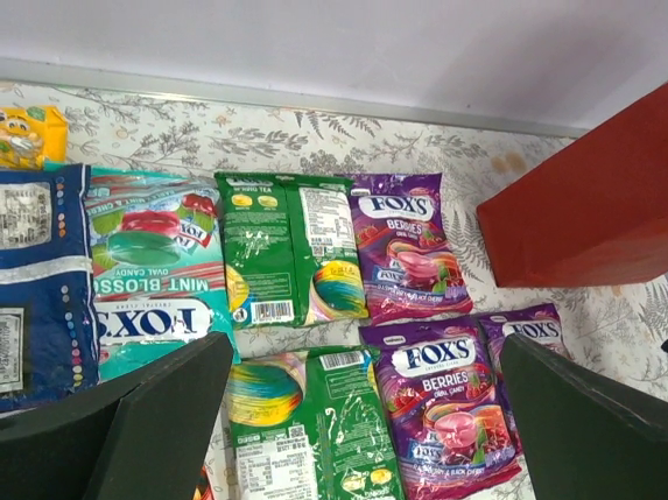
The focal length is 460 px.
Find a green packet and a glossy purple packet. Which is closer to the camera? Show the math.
Green packet: pixel (320, 483), depth ≈ 34.5 cm
Glossy purple packet: pixel (538, 323), depth ≈ 53.4 cm
Comparison: 34.5 < 53.4
Closer to the camera: green packet
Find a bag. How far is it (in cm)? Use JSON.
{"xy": [644, 197], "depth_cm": 39.7}
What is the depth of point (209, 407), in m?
0.132
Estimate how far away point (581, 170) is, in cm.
45.0
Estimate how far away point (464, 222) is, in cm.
57.2
